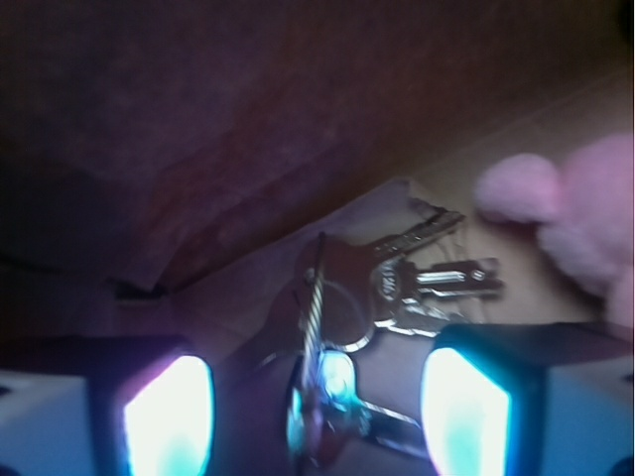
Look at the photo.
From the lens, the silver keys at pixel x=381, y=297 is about 0.09 m away.
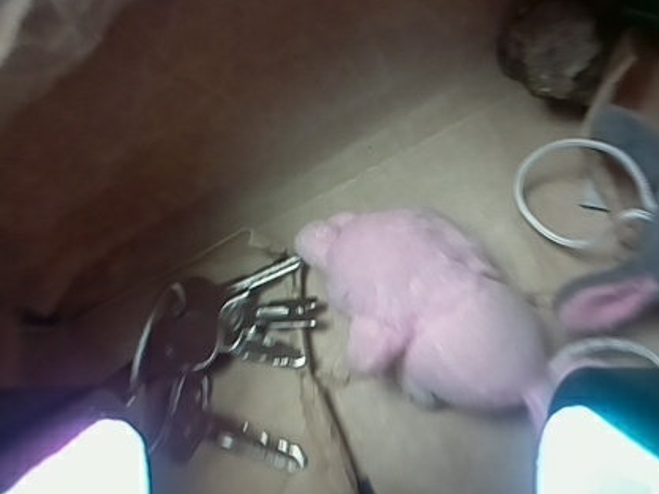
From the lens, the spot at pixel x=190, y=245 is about 0.19 m away.
